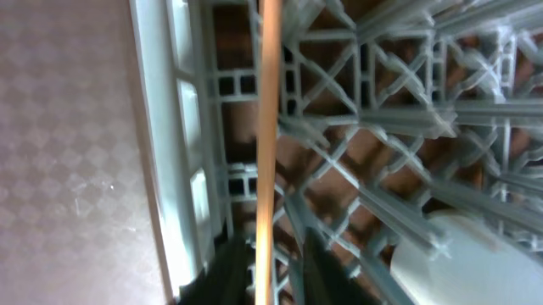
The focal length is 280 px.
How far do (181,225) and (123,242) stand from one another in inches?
5.19

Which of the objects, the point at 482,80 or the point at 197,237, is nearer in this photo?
the point at 197,237

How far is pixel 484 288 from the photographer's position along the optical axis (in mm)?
137

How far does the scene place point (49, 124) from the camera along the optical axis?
0.602ft

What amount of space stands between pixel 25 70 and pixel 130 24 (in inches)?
2.94

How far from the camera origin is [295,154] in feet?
0.632

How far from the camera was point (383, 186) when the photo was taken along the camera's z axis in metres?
0.203

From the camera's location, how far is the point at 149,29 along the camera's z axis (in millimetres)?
86

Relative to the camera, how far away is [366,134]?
195 millimetres

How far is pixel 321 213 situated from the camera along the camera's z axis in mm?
203

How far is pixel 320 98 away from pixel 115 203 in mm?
161

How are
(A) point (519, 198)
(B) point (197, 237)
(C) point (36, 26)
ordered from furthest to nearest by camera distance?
1. (A) point (519, 198)
2. (C) point (36, 26)
3. (B) point (197, 237)

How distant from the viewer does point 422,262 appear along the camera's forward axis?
0.559 ft

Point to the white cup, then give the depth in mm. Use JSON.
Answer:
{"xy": [452, 253], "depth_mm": 157}

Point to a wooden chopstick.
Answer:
(269, 127)

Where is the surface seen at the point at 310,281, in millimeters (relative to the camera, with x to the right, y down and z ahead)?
(11, 36, 76)

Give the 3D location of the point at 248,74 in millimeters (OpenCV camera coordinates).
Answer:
(-13, -49, 176)

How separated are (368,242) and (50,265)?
23.6cm

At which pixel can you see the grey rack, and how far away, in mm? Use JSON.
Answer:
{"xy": [170, 127], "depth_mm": 91}

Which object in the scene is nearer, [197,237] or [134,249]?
[197,237]
